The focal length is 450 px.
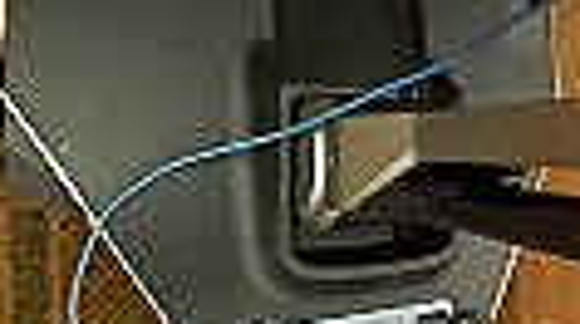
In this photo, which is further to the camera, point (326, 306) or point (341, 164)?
point (326, 306)

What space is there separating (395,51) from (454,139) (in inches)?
12.23

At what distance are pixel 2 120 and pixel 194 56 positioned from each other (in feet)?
0.515

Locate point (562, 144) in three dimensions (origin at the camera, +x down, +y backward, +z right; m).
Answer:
(-0.007, -0.181, 0.117)

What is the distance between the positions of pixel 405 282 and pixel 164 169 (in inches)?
11.28

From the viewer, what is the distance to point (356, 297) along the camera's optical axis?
47.4 cm

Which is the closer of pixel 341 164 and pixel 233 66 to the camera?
pixel 341 164

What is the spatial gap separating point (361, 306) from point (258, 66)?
273 mm

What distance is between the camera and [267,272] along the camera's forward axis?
44.0 centimetres

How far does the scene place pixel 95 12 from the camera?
394 mm

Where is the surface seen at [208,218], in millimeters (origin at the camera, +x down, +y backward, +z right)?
(51, -412, -72)

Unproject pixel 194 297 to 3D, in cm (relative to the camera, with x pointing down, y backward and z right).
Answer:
(12.3, -42.0, -8.6)

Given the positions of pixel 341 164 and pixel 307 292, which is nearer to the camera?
pixel 341 164

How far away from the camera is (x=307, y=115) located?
0.376 meters

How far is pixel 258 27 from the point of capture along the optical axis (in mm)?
432

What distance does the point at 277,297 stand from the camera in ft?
1.469

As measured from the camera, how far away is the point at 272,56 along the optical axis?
0.431m

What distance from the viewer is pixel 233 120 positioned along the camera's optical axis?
0.412 m

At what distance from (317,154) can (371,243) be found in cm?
16.9

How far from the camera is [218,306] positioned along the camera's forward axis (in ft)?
1.407

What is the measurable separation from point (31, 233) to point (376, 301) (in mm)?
471
